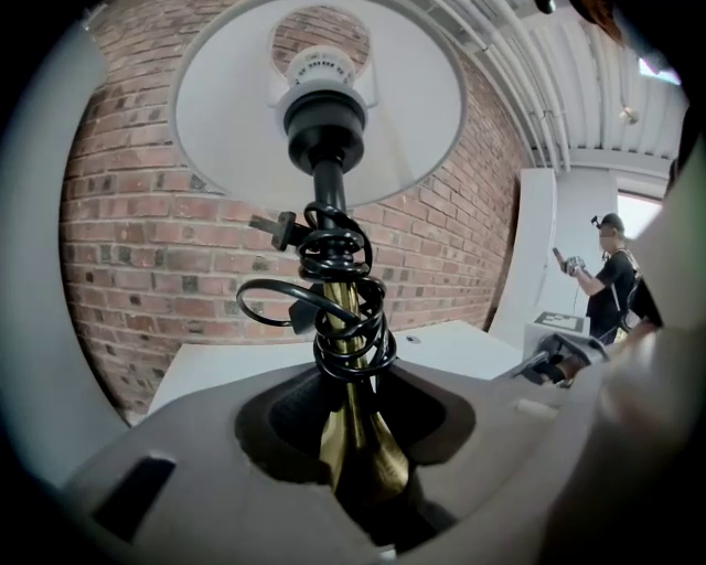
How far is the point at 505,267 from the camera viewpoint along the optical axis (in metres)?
1.100

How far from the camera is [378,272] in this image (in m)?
0.525

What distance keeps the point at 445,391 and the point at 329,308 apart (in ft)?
0.224

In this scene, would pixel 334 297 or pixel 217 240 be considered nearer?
pixel 334 297

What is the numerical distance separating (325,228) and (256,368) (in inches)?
15.69

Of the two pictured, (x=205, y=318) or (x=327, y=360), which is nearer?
(x=327, y=360)

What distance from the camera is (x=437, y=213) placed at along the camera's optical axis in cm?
57.4

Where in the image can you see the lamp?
(221, 99)

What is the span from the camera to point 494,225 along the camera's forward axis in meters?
0.830

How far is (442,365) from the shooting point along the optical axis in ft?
1.510

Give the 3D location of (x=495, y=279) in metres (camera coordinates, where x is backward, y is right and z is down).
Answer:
(-1.035, 1.075, -0.005)

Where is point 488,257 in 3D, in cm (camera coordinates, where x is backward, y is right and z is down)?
(-87.3, 84.3, -14.3)

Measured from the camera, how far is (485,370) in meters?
0.445

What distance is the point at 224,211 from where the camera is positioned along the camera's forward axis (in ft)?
0.982

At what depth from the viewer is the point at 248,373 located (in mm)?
310

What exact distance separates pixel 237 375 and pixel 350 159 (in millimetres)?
433

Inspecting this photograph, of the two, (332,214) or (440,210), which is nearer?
(332,214)

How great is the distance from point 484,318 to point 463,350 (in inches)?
33.21
